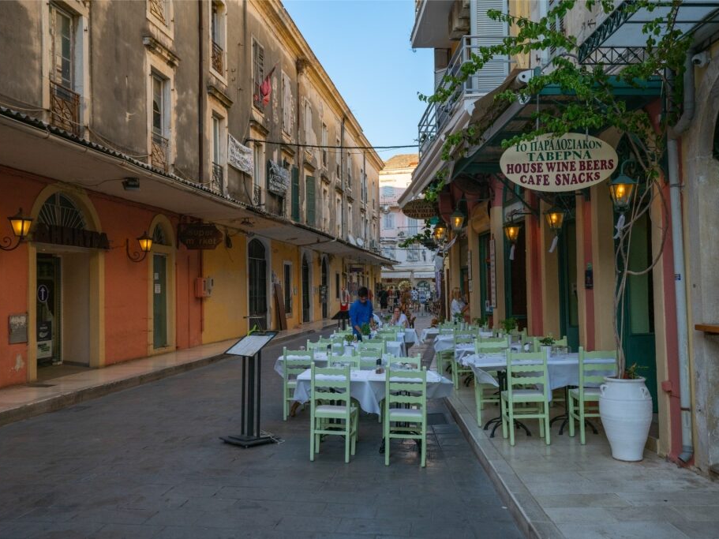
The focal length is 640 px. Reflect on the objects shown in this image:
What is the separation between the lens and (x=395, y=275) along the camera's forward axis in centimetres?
5953

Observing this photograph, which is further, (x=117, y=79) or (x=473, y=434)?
(x=117, y=79)

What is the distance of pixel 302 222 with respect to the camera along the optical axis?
26733mm

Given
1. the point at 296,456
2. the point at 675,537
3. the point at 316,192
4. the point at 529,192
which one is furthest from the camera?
the point at 316,192

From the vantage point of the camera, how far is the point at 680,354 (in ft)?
18.6

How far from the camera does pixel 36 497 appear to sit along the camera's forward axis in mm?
5286

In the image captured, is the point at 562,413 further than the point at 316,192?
No

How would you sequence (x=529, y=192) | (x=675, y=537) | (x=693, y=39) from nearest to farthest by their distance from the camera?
(x=675, y=537)
(x=693, y=39)
(x=529, y=192)

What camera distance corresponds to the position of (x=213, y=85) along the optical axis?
17.4 m

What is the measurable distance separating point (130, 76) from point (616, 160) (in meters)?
10.9

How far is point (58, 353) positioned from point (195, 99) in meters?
7.40

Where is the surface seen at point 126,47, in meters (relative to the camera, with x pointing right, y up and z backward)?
(-4.86, 4.63, -13.35)

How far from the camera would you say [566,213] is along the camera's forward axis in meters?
9.67

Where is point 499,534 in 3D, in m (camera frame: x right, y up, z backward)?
(0.98, -1.85, -4.43)

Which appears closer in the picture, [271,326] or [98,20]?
[98,20]

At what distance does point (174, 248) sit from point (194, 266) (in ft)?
4.06

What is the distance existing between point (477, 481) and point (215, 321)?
549 inches

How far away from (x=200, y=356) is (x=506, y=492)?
1107 cm

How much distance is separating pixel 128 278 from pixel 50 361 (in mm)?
2279

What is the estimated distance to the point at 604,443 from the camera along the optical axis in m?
6.64

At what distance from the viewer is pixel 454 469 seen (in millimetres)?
6118

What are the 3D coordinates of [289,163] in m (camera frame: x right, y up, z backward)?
(-2.79, 4.21, -25.38)

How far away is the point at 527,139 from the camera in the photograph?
604 centimetres
